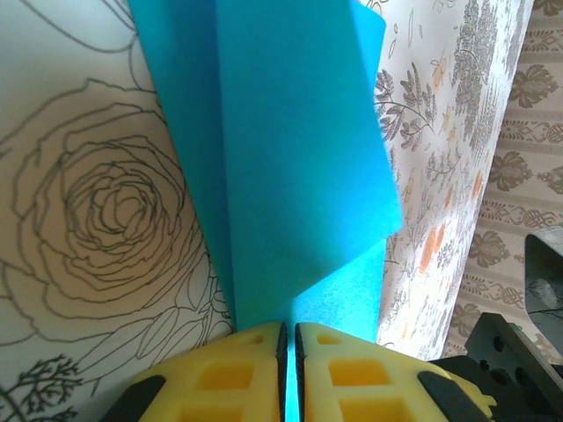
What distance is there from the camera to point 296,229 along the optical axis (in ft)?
0.253

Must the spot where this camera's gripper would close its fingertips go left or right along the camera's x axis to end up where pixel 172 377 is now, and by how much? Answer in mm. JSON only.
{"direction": "left", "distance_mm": 23}

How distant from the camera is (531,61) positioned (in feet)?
1.829

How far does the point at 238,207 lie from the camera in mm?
72

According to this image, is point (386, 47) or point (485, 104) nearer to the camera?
point (386, 47)

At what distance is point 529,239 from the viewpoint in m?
0.115

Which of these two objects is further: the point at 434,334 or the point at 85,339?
the point at 434,334

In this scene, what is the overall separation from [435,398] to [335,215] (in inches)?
1.55

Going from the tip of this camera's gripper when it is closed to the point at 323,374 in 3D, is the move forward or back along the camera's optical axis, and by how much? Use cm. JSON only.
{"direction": "back", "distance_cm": 3.0}

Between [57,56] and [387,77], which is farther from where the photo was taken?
[387,77]

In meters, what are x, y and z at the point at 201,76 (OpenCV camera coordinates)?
(-0.014, -0.023, 0.059)

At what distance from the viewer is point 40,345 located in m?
0.049

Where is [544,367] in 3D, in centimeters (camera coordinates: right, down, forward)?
(10.3, 6.2, 13.5)

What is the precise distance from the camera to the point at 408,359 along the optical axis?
69mm

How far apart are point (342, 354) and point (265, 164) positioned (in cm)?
4.2

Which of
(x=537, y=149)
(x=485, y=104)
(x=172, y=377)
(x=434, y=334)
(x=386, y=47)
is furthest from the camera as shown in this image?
(x=537, y=149)

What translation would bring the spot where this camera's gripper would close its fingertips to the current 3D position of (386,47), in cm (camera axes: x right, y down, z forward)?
(3.5, -9.3, 2.8)

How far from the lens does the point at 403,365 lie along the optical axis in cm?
6.6

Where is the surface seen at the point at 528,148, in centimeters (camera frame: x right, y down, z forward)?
(40.6, -10.6, 56.4)

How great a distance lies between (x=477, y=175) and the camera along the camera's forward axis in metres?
0.423

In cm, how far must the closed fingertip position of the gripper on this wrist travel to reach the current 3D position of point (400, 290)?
15.5

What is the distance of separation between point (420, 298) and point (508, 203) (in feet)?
1.315

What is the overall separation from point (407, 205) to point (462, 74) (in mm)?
107

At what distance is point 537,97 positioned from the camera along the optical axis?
0.555 meters

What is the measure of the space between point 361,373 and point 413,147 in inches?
5.23

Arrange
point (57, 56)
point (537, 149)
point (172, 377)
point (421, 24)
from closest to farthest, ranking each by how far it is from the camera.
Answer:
point (57, 56) < point (172, 377) < point (421, 24) < point (537, 149)

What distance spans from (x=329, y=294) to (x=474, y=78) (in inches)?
9.99
